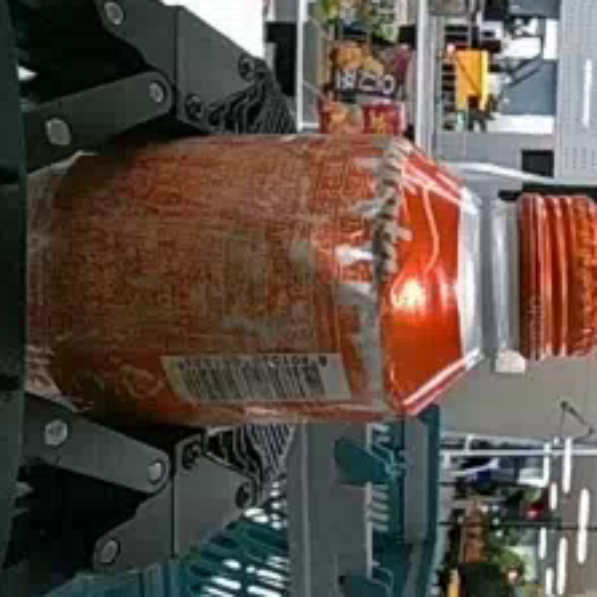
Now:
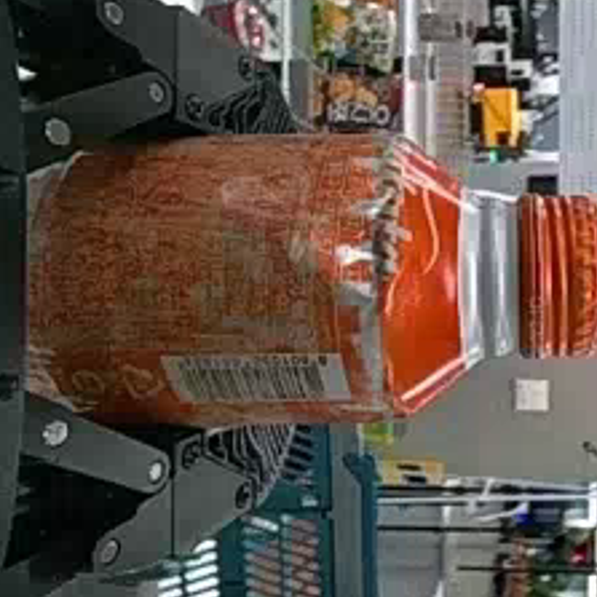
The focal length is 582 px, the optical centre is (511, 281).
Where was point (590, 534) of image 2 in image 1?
[543, 491]
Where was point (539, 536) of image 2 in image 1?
[492, 494]
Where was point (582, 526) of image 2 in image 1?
[535, 484]
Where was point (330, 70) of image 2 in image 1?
[338, 38]
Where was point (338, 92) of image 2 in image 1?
[347, 60]
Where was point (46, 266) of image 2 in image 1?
moved
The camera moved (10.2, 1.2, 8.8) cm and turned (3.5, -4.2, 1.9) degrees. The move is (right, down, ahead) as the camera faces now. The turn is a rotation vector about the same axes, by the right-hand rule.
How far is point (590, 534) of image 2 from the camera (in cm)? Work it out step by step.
In image 1: (543, 491)
Lens distortion: small
Without the rotation = (543, 491) rotated by (-3.5, 4.2, -1.9) degrees = (595, 532)
Disparity in x = 595 - 590 = 5 px, too small to triangulate
Estimated depth: about 674.8 cm
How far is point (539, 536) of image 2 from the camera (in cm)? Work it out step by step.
In image 1: (492, 494)
Lens distortion: small
Without the rotation = (492, 494) rotated by (-3.5, 4.2, -1.9) degrees = (543, 535)
Disparity in x = 543 - 539 = 4 px, too small to triangulate
Estimated depth: about 676.8 cm
